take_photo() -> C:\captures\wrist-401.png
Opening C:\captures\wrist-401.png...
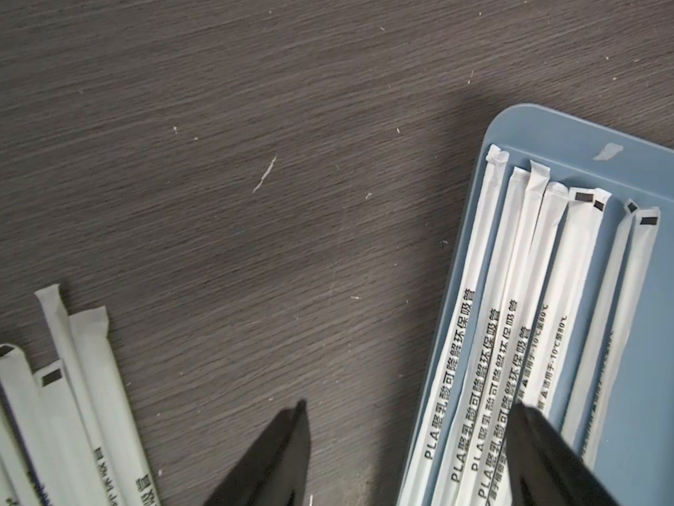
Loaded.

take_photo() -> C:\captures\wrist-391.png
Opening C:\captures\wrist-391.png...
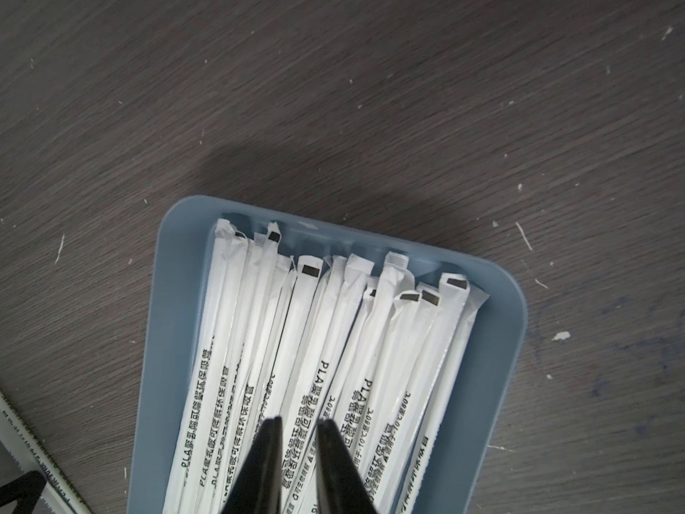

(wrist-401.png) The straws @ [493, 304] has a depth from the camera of 0.204 m.
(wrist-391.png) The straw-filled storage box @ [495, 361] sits 0.161 m from the camera.
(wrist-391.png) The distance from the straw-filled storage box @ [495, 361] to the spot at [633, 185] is 0.108 m.
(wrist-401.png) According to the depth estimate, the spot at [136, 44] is 0.231 m from the camera.
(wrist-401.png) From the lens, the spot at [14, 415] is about 0.226 m away.
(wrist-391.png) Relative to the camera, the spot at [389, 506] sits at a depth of 0.191 m.
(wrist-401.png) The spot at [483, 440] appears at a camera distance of 0.201 m.
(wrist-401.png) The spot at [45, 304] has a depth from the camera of 0.226 m.
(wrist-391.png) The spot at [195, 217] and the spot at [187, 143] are 0.058 m apart.
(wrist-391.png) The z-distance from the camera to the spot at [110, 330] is 0.212 m.
